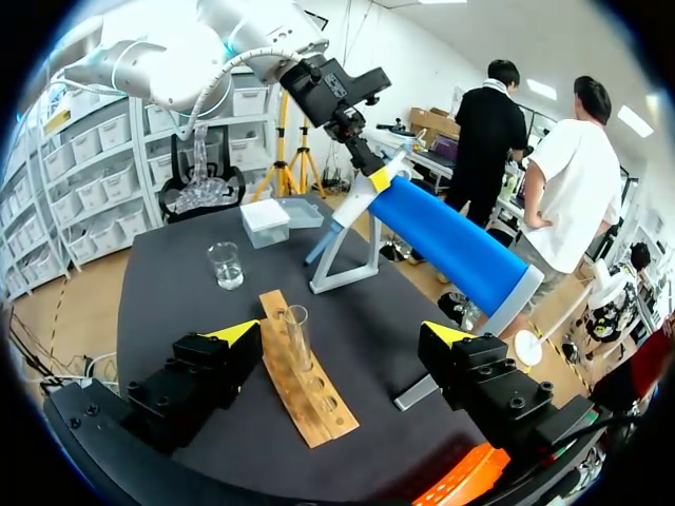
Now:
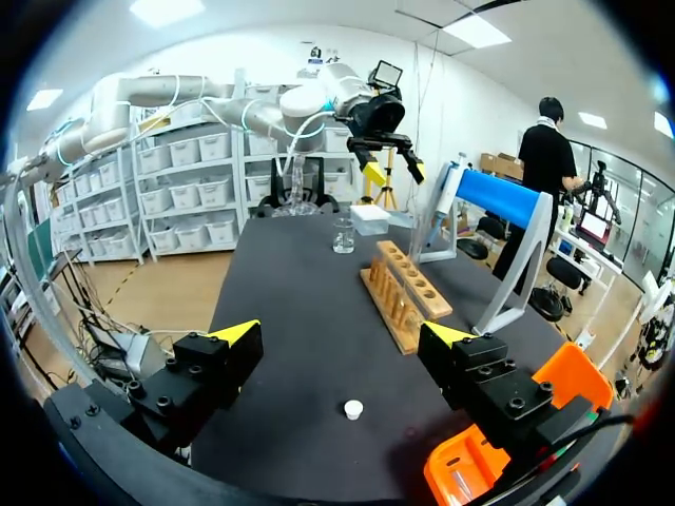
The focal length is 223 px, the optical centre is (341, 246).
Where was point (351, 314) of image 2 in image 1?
[245, 397]
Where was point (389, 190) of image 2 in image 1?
[306, 151]
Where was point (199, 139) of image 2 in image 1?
[98, 127]
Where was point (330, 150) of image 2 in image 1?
[237, 113]
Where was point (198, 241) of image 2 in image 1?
[113, 240]
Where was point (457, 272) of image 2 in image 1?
[381, 298]
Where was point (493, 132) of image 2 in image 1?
[427, 88]
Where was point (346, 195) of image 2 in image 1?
[258, 162]
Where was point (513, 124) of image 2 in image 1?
[451, 81]
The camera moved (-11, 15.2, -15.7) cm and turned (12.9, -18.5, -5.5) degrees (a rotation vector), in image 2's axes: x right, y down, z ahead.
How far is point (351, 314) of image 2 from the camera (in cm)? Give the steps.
Same point in image 1: (245, 397)
Lens distortion: too large to triangulate
Depth ≈ 40.0 cm
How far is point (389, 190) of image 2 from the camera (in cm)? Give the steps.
Same point in image 1: (306, 151)
Lens distortion: too large to triangulate
Depth ≈ 220.9 cm
